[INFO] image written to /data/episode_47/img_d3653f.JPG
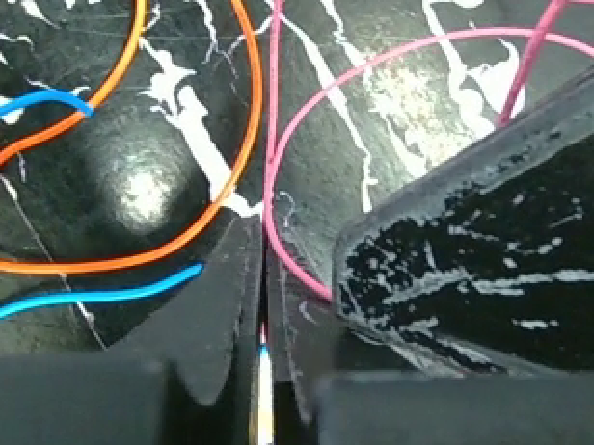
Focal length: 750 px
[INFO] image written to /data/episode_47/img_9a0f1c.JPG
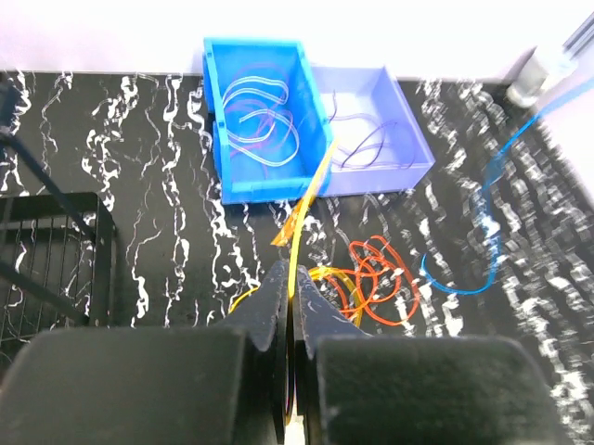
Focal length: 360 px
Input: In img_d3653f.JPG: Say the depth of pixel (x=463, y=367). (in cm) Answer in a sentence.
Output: The camera is 8.5 centimeters from pixel (x=463, y=367).
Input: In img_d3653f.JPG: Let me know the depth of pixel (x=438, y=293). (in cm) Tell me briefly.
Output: Maybe 8.3 centimeters.
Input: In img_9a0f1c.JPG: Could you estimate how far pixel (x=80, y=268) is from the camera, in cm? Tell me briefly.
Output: Close to 45.1 centimeters.
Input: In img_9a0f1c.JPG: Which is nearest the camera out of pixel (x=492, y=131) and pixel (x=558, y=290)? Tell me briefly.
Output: Looks like pixel (x=558, y=290).
